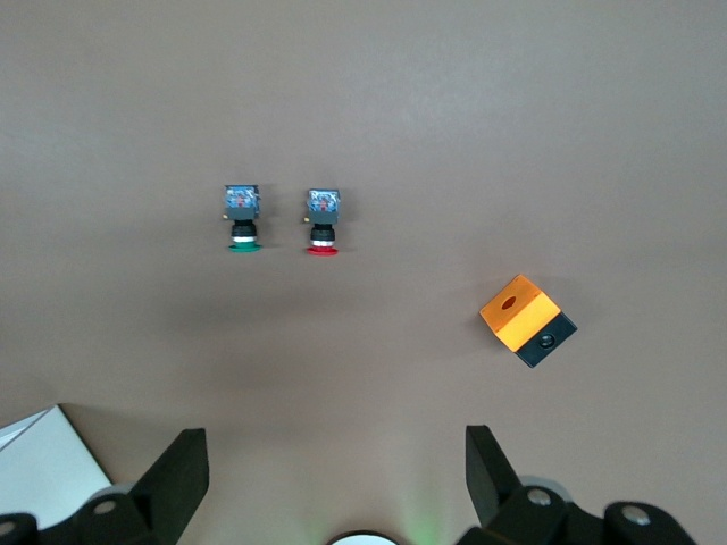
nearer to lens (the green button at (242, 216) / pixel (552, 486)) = The green button at (242, 216)
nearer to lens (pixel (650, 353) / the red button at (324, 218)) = The red button at (324, 218)
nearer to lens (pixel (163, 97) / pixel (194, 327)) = Pixel (163, 97)
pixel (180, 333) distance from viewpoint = 58.0 cm
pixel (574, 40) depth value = 48.4 cm
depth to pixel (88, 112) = 50.3 cm
